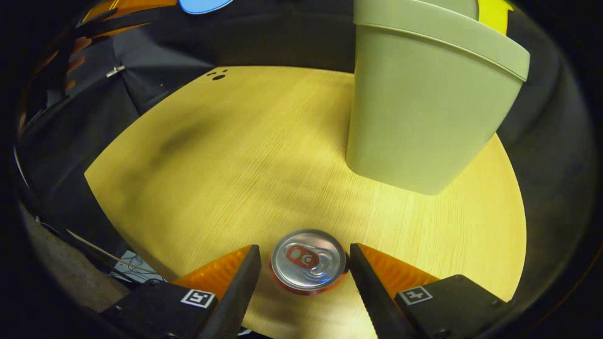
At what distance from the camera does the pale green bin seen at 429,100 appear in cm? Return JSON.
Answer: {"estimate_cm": 14.4}
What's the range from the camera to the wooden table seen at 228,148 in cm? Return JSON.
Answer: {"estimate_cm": 33.9}
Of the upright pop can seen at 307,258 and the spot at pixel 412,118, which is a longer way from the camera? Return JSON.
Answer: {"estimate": "spot at pixel 412,118"}
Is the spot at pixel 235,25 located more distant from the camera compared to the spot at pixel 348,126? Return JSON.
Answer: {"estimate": true}
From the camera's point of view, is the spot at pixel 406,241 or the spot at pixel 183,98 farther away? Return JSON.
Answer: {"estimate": "spot at pixel 183,98"}
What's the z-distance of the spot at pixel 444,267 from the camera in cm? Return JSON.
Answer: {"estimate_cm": 17.0}
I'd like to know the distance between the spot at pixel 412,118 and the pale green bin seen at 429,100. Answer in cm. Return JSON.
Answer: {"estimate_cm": 3.1}
